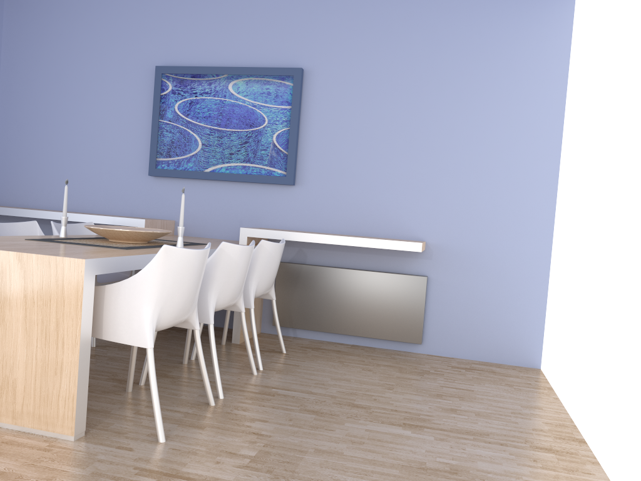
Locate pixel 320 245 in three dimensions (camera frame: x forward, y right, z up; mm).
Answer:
(4336, -2, -37)

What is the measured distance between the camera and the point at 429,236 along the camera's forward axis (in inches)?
163

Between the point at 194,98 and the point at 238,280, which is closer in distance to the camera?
the point at 238,280

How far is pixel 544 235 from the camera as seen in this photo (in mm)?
3953

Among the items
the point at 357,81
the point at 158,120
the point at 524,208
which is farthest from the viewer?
the point at 158,120

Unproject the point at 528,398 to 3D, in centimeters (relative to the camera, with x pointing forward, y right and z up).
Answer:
(324, 121, -92)

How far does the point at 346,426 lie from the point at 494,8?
313 cm

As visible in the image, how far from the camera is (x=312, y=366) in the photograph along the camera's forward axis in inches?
141

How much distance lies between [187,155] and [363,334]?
201 cm

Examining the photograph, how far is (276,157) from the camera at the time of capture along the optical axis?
171 inches

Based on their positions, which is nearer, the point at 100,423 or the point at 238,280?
the point at 100,423

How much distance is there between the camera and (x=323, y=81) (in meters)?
4.31

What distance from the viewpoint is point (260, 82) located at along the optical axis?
4.35 metres

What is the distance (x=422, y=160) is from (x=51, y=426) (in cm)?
298

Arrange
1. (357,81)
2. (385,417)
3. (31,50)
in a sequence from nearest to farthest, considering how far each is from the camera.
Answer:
(385,417) < (357,81) < (31,50)

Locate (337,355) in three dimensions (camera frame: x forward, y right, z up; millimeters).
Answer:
(3904, 117, -808)

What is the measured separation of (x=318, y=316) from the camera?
4.27 m

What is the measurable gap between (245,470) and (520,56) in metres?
3.36

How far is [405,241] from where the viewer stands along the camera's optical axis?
3753 millimetres

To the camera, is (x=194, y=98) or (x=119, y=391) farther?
(x=194, y=98)

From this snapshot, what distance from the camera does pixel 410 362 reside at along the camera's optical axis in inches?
152

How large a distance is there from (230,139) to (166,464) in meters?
2.89

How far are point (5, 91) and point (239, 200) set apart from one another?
2.46 meters
